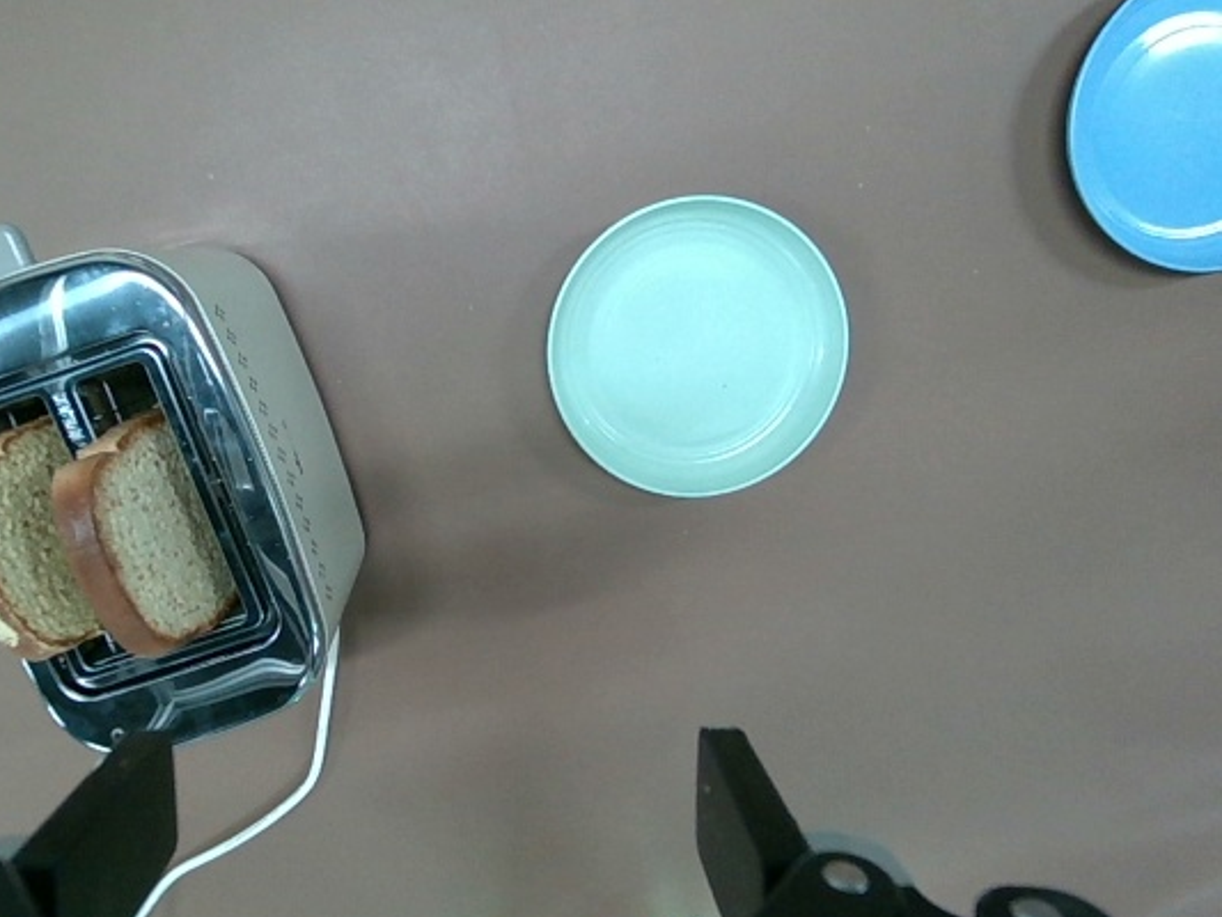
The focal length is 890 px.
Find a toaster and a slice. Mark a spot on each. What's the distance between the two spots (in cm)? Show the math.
Toaster: pixel (88, 342), depth: about 41.2 cm
Slice: pixel (138, 539), depth: about 40.4 cm
Offset across the image: about 9.5 cm
Depth offset = 41.2 - 40.4 = 0.8 cm
Distance = sqrt(offset across the image^2 + depth offset^2) = sqrt(9.5^2 + 0.8^2) = 9.5 cm
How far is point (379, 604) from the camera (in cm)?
63.4
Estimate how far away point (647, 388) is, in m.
0.603
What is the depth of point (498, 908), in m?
0.684
